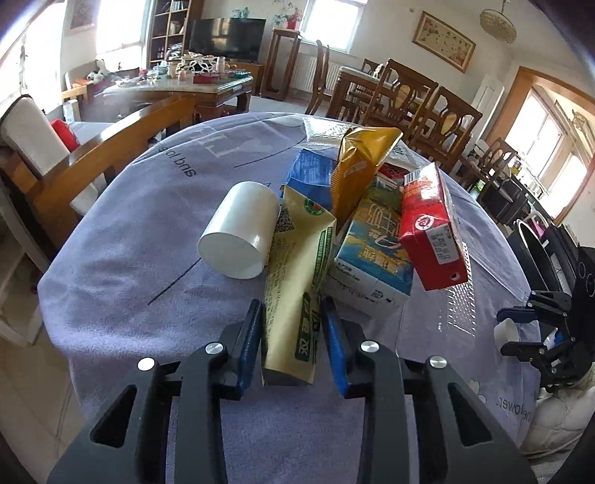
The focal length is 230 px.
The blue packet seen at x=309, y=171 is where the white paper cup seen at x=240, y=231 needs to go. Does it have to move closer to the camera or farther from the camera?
Farther.

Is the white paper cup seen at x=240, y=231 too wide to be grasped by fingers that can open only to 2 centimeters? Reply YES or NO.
YES.

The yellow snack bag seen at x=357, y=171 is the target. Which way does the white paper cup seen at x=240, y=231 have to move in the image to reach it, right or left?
Right.

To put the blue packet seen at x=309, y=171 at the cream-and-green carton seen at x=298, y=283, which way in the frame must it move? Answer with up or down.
Down.

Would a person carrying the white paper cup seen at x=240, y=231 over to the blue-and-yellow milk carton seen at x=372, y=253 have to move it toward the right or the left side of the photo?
Right.

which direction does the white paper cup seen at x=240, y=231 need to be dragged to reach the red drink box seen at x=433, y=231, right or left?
Right.

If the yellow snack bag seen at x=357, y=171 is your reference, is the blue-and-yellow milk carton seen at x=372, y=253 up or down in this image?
Down.

